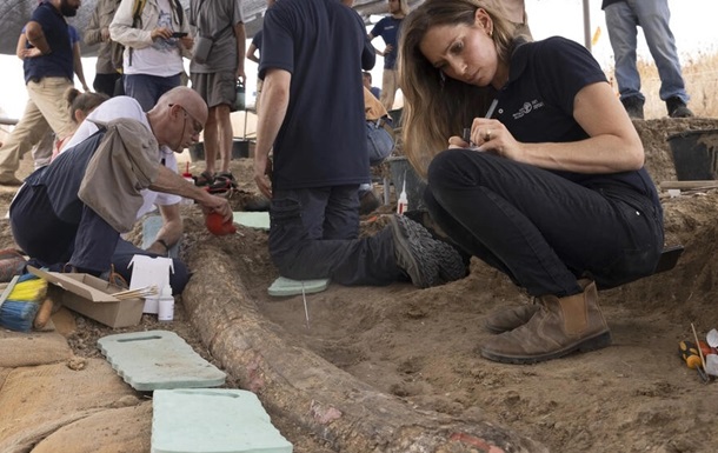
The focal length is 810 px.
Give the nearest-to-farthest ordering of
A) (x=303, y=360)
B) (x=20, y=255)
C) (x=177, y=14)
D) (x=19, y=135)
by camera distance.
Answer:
(x=303, y=360), (x=20, y=255), (x=177, y=14), (x=19, y=135)

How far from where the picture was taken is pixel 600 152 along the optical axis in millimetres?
2287

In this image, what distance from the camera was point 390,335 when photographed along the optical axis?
2.88m

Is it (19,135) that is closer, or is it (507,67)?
(507,67)

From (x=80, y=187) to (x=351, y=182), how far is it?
1228 mm

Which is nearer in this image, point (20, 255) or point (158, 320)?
point (158, 320)

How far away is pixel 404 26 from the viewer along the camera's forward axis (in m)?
2.52

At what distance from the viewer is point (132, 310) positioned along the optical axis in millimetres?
3086

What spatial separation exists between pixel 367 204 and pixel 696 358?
127 inches

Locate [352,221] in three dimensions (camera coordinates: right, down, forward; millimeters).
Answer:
(-32, -23, 3992)

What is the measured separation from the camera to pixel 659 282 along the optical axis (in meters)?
2.94

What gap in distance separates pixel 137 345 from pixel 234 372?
17.8 inches

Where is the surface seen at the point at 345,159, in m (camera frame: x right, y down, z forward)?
(-0.06, -0.31, 3.79)

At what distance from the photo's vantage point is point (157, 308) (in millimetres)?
3258

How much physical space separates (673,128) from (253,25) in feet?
16.1

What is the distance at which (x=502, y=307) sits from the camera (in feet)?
10.1

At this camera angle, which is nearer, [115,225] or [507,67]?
[507,67]

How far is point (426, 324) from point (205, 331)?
816 millimetres

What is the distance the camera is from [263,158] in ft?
12.3

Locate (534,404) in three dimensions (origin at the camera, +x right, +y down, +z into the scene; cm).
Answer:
(44, 45, 203)

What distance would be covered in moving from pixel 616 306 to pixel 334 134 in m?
1.50

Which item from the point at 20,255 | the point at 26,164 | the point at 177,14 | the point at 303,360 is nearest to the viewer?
the point at 303,360

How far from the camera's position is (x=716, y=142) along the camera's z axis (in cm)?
450
